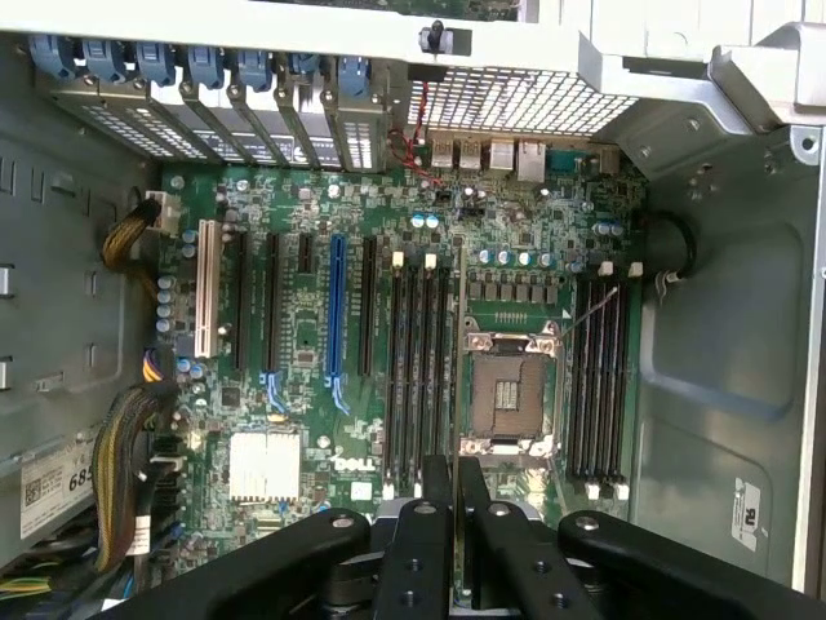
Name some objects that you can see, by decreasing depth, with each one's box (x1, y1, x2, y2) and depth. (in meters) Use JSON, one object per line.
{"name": "green computer motherboard", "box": [157, 151, 645, 571], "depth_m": 0.330}
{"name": "black cable bundle", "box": [133, 462, 174, 593], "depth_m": 0.308}
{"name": "black cable bundle", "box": [641, 211, 697, 280], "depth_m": 0.301}
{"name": "black cable bundle", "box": [23, 527, 97, 558], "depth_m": 0.267}
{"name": "black cable bundle", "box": [93, 381, 178, 574], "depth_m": 0.250}

